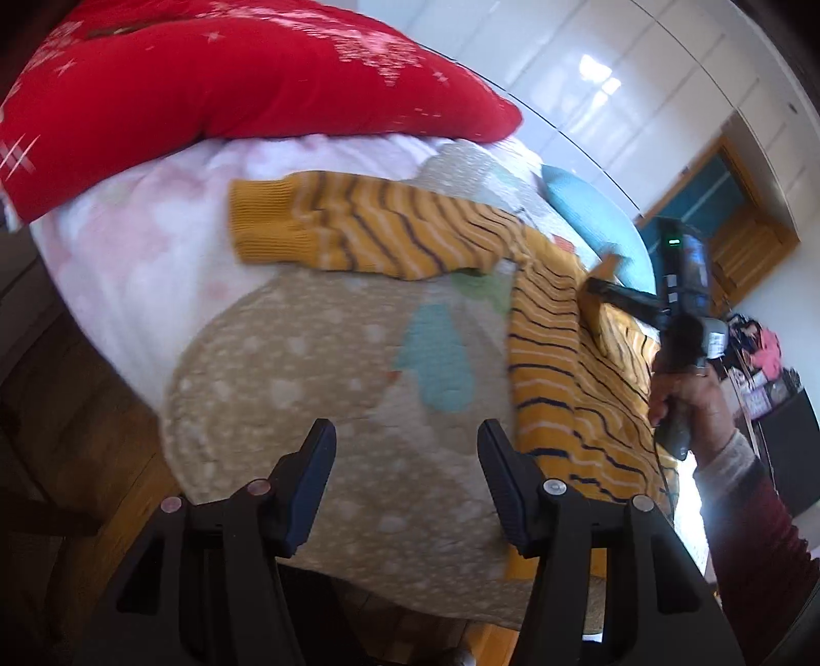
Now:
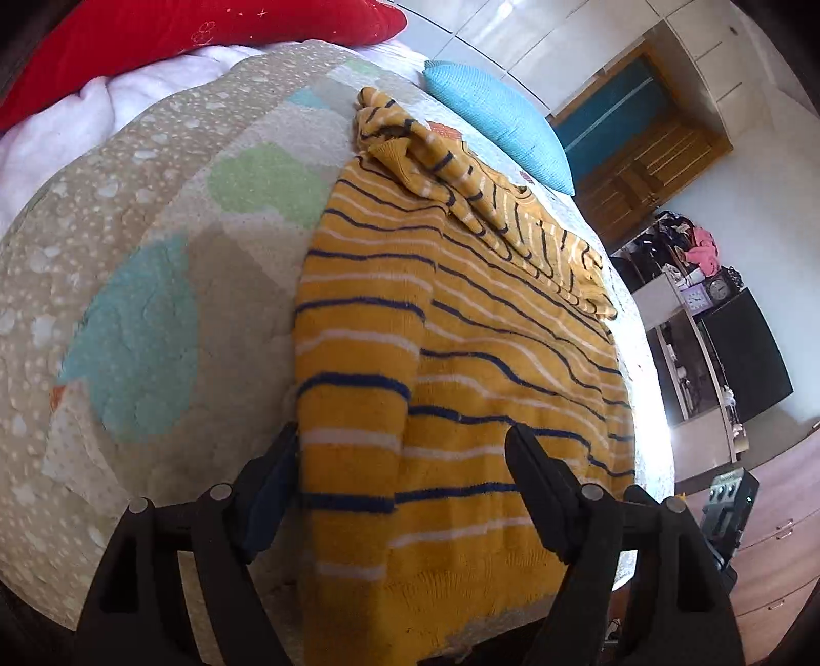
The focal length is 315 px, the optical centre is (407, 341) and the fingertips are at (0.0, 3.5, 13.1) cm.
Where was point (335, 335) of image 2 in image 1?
[542, 381]
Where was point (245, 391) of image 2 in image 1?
[493, 400]
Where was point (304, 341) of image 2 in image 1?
[520, 382]
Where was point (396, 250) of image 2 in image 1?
[556, 342]
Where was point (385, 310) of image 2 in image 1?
[561, 374]
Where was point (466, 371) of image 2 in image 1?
[587, 418]
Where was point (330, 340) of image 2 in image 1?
[540, 383]
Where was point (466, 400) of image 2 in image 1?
[585, 433]
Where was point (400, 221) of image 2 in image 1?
[552, 322]
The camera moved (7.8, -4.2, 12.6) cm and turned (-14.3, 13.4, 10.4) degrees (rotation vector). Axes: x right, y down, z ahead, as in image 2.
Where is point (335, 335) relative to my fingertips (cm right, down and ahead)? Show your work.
Same point in image 1: (542, 381)
Lens distortion: too large to triangulate
Depth ≈ 13.1 cm
Right of the camera = (x − centre x) × depth ÷ focal length = (335 − 407) × 13.1 ÷ 315 = -3.0 cm
Down from the camera = (y − centre y) × depth ÷ focal length = (335 − 341) × 13.1 ÷ 315 = -0.2 cm
From the fingertips = (right, down, depth) − fingertips = (-3.0, -0.2, 13.1) − (0.0, 3.5, 13.1) = (-3.0, -3.7, 0.0) cm
Between the fingers? no
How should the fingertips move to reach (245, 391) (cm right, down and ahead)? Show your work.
Same point in image 1: (493, 400)
Lens distortion: too large to triangulate
Depth ≈ 11.6 cm
Right of the camera ≈ -6.6 cm
Down from the camera ≈ 2.0 cm
From the fingertips = (right, down, depth) − fingertips = (-6.6, 2.0, 11.6) − (0.0, 3.5, 13.1) = (-6.6, -1.5, -1.5) cm
Between the fingers? no
